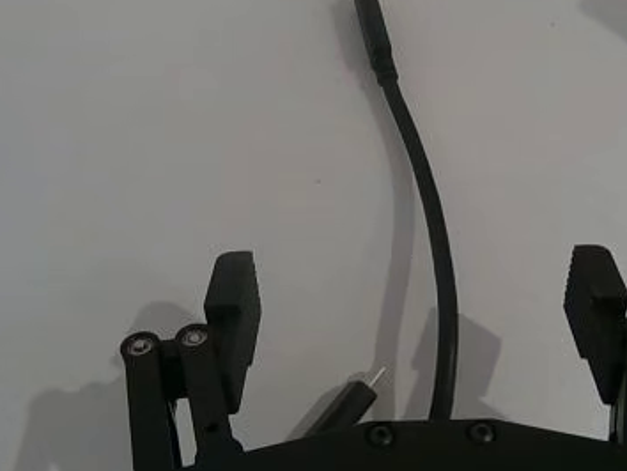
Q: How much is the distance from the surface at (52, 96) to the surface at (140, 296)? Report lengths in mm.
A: 73 millimeters
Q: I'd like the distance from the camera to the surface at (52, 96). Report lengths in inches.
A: 8.7 inches
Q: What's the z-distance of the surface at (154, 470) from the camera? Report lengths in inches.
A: 4.9 inches
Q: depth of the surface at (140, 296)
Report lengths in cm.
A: 19.2 centimeters
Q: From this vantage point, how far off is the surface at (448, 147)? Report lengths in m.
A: 0.213 meters
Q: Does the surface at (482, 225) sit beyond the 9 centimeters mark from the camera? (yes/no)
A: yes
